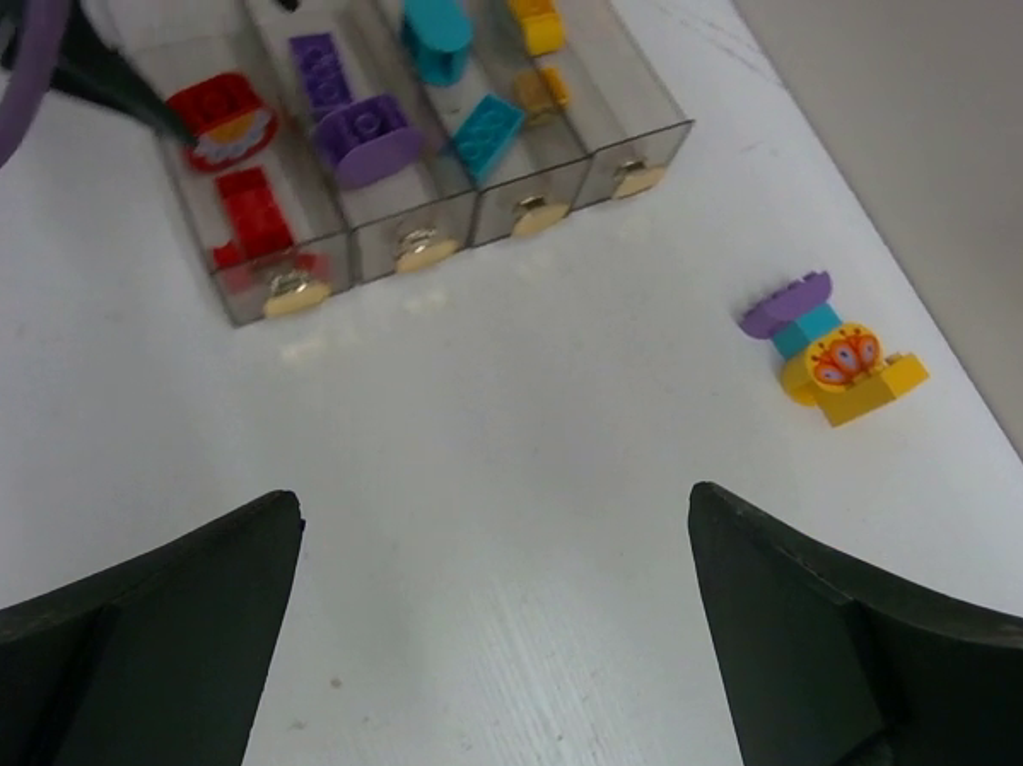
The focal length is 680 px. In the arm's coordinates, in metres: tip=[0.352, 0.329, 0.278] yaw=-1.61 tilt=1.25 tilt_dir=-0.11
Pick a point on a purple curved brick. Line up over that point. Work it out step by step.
Purple curved brick: pixel (808, 290)
Where the gripper would land: (414, 607)
Error right in the image ≈ 0.253 m
Error up in the image ≈ 0.207 m
Image right, in the arm's axes = (cos(yaw), sin(yaw)) = (cos(-1.61), sin(-1.61)) = (-0.039, -0.999)
Image up, in the arm's axes = (-sin(yaw), cos(yaw)) = (0.999, -0.039)
Move = error right × image right + error up × image up = 0.253 × (-0.039, -0.999) + 0.207 × (0.999, -0.039) = (0.197, -0.261) m
New position = tip + move = (0.352, 0.329) + (0.197, -0.261) = (0.549, 0.068) m
Distance to move = √(0.197² + (-0.261)²) = 0.327 m
Lined up before the move (within 0.02 m)? 0.327 ≥ 0.02, so no
